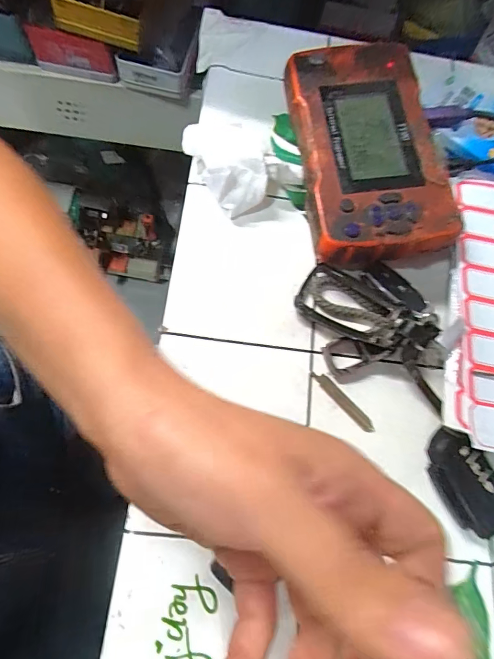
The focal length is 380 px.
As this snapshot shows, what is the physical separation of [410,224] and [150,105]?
41.7 centimetres

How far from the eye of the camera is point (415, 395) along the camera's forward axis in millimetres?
262

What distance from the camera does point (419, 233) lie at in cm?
25.1

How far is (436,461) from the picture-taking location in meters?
0.235

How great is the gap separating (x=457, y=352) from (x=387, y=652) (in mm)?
201

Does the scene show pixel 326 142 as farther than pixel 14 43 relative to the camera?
No

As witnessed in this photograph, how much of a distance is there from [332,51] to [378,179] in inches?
4.60

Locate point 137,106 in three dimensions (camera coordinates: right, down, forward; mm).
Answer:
(-148, -299, 512)

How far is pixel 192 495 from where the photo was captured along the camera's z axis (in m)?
0.105

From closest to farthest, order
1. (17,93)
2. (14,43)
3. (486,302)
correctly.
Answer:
1. (486,302)
2. (14,43)
3. (17,93)

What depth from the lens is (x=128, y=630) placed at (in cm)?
20.5

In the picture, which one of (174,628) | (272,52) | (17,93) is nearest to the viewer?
(174,628)

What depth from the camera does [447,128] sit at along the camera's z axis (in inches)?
11.82

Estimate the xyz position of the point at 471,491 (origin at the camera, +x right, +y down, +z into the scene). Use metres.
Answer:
(0.137, 0.099, 0.233)

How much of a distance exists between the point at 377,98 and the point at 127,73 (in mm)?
338

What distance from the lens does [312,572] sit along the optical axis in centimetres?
8.9

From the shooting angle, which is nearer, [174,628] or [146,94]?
[174,628]

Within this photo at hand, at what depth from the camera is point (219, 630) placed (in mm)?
211

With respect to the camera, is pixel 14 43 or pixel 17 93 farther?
pixel 17 93

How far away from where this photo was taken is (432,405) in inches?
10.26

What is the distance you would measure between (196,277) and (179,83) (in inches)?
12.93

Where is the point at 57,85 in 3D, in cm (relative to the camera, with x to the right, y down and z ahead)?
(-24.6, -31.8, 49.6)

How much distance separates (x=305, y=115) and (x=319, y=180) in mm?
57
